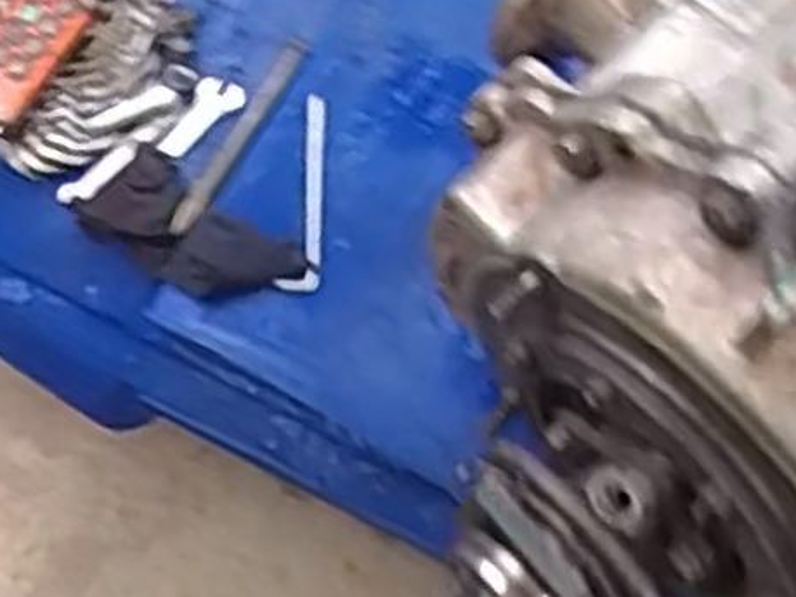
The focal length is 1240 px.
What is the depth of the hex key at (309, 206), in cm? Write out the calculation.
Edge pixels: (324, 100), (294, 294)
Real size ≈ 17.9 cm
Size in pixels = √((324 − 294)² + (294 − 100)²) = 196 px
Depth = focal length × real size ÷ size in pixels = 1240 × 17.9 ÷ 196 = 113.2 cm
